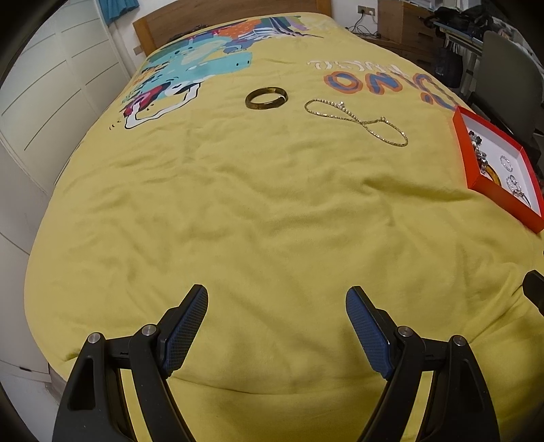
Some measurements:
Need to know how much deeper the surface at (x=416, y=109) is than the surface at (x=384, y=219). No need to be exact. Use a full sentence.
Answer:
The distance from the camera to the surface at (x=416, y=109) minus the distance to the surface at (x=384, y=219) comes out to 86 millimetres.
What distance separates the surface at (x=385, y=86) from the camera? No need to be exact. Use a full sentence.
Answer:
The picture puts the surface at (x=385, y=86) at a depth of 320 millimetres.
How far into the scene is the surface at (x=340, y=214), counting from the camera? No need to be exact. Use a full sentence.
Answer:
By my estimate, the surface at (x=340, y=214) is 199 millimetres from the camera.
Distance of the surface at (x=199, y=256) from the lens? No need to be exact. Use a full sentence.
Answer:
Seen from the camera, the surface at (x=199, y=256) lies at a depth of 204 millimetres.
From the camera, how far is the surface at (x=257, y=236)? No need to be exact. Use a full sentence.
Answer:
The picture puts the surface at (x=257, y=236) at a depth of 202 millimetres.
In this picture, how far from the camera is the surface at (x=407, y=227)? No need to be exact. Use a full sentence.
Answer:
In this image, the depth of the surface at (x=407, y=227) is roughly 186 millimetres.
